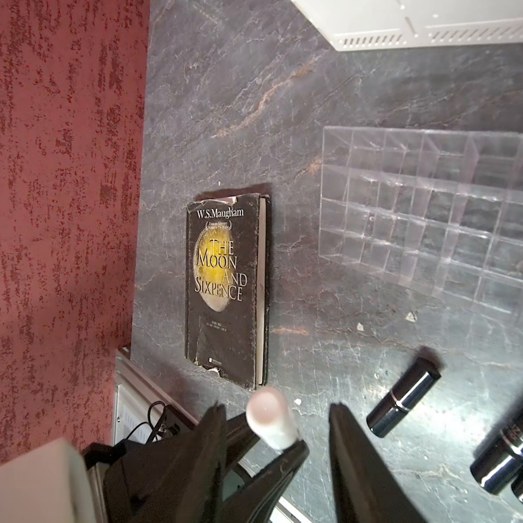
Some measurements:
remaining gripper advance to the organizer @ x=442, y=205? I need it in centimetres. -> ~16.5 centimetres
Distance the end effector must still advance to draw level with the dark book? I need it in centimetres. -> ~25.4 centimetres
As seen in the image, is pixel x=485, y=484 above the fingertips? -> No
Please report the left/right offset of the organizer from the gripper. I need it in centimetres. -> Right by 13.4 centimetres
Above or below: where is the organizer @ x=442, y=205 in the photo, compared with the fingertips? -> Above
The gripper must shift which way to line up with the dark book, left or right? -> Left
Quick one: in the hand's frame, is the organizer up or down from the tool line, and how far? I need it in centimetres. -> Up by 1.6 centimetres
